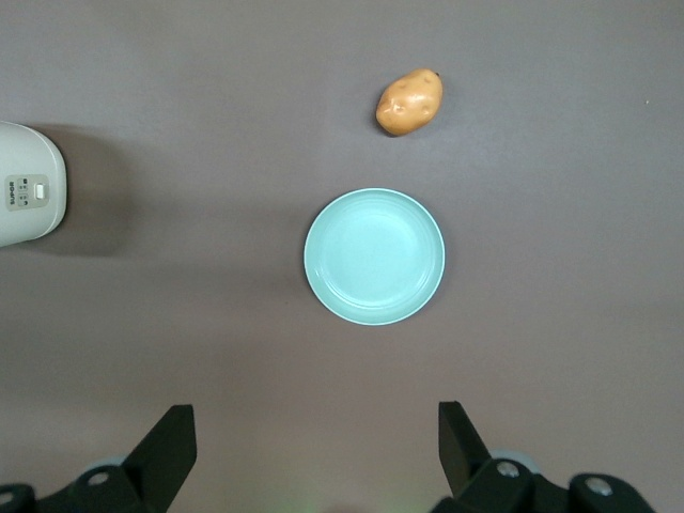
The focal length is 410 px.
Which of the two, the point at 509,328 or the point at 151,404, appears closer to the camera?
the point at 509,328

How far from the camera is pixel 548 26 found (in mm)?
531

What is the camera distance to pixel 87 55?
1.827 ft

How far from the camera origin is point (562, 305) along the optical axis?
60.6cm

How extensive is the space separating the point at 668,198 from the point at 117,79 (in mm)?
784

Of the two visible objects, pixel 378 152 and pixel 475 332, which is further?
pixel 475 332

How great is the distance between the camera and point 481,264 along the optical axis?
0.60 meters

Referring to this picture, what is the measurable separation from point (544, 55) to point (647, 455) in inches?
25.00

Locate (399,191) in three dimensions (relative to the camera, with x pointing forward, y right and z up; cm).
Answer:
(58.1, 7.4, 9.2)

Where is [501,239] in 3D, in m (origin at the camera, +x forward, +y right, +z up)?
(0.590, 0.222, 0.025)

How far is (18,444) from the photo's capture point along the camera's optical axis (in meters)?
0.69

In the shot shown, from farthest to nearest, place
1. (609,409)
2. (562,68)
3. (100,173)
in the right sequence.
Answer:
1. (609,409)
2. (100,173)
3. (562,68)

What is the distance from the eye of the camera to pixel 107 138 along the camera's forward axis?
0.58 meters

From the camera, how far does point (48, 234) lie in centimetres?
61.2

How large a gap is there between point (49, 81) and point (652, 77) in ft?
2.68

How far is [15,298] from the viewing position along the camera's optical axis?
2.082 feet

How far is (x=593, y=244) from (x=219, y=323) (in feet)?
1.85

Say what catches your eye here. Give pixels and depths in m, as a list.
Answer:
- nearby plate (375,258): 0.592 m
